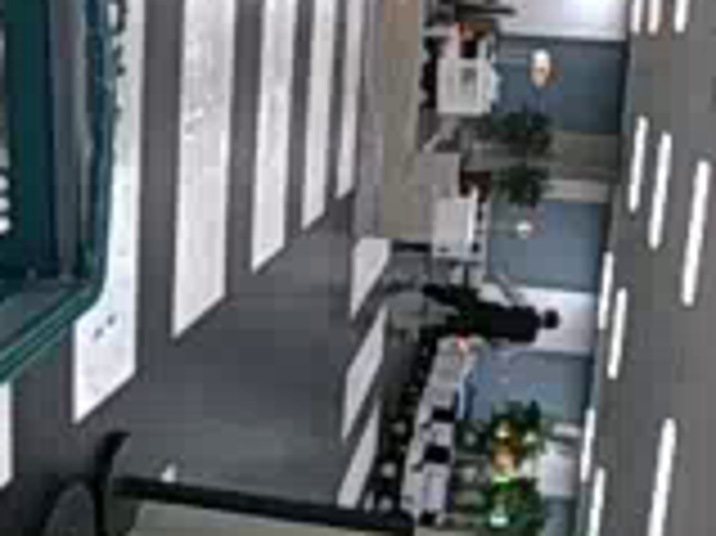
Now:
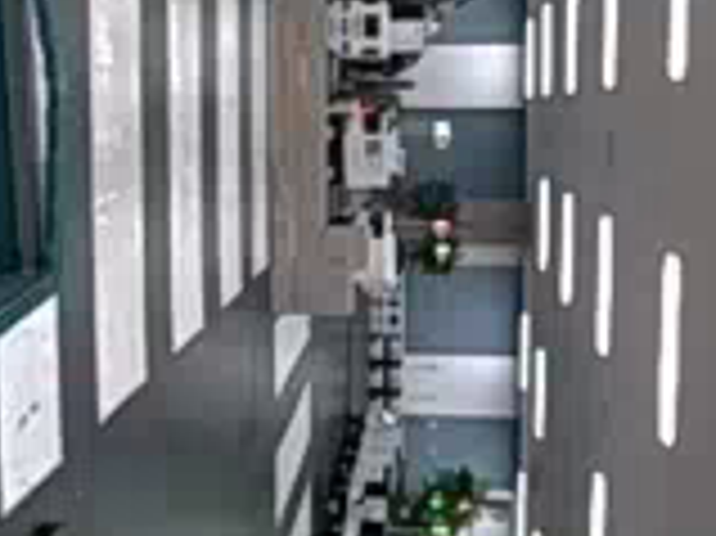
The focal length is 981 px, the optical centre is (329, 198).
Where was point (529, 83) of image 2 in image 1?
[636, 16]
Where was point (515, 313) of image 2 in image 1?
[599, 250]
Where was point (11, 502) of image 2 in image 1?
[83, 409]
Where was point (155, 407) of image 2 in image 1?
[229, 322]
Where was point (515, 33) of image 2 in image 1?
out of view
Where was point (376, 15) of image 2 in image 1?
out of view
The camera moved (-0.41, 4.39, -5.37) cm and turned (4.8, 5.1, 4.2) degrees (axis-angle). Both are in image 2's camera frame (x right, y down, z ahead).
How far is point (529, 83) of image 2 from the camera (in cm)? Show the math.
In image 1: (636, 16)
Lens distortion: small
Without the rotation = (636, 16) rotated by (-4.8, -5.1, -4.2) degrees = (529, 85)
Parallax in y = 85 - 83 = 2 px, too small to triangulate
Depth ≈ 1358.6 cm
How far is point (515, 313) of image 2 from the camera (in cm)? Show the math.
In image 1: (599, 250)
Lens distortion: small
Without the rotation = (599, 250) rotated by (-4.8, -5.1, -4.2) degrees = (515, 314)
Parallax in y = 314 - 313 = 1 px, too small to triangulate
Depth ≈ 1392.9 cm
